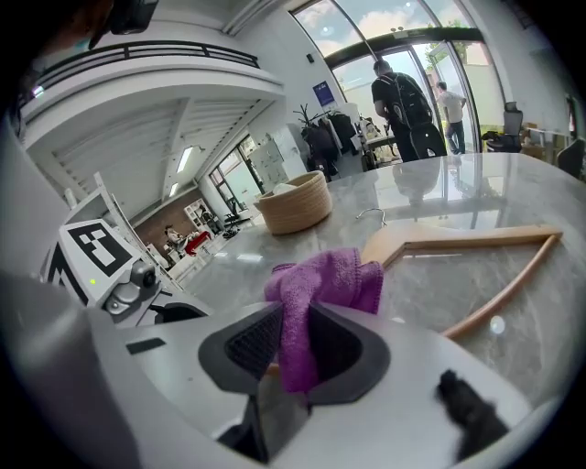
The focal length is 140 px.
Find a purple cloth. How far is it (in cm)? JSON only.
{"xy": [334, 278], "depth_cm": 10.8}
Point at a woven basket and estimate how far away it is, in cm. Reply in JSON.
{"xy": [294, 211], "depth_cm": 27.0}
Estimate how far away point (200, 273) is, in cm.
36.9
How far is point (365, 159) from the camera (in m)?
2.288
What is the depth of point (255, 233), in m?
0.433
